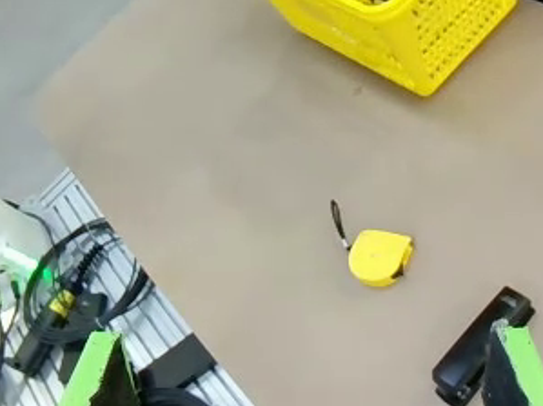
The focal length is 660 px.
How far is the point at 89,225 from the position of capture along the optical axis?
112.4 centimetres

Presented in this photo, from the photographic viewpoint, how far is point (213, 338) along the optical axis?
73.9 cm

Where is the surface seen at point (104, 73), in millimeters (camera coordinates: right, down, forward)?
(-298, -226, 1125)

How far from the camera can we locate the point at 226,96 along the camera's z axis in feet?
3.09

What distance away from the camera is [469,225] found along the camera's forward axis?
0.67 metres

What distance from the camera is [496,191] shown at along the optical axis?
0.67 meters

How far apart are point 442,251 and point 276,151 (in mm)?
271

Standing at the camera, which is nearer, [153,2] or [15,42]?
[153,2]

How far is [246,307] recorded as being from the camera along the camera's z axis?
74.1 cm

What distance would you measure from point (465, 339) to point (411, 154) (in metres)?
0.25

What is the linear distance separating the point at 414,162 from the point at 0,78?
122.29 inches

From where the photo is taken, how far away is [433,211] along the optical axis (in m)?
0.69

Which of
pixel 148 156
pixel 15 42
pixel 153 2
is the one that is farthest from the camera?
pixel 15 42

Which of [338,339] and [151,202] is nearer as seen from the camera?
[338,339]

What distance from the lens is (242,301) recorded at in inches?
29.37

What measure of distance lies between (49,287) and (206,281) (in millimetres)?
426

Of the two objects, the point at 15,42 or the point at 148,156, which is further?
the point at 15,42

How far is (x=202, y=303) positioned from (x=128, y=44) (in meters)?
0.58

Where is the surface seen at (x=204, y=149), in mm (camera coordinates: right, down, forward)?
(-93, -73, 905)

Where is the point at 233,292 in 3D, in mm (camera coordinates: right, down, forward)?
(-45, 105, 758)

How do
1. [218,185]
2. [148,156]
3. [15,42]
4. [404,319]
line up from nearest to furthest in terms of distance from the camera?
[404,319] < [218,185] < [148,156] < [15,42]

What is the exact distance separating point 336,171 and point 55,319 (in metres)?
0.55

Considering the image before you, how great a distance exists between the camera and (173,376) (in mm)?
898
